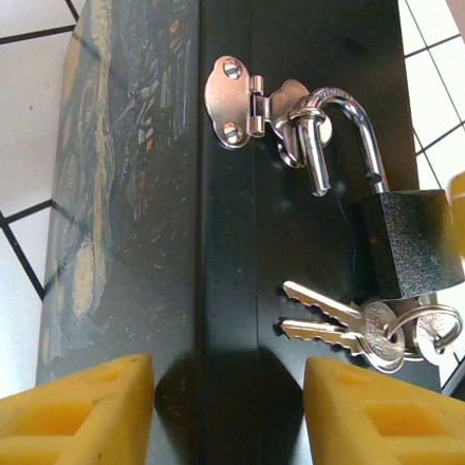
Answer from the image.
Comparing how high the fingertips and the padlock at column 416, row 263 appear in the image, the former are lower.
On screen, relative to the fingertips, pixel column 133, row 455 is lower.
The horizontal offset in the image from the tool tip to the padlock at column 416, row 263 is 5 centimeters to the right.
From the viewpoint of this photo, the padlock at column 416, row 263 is 11 centimeters away.
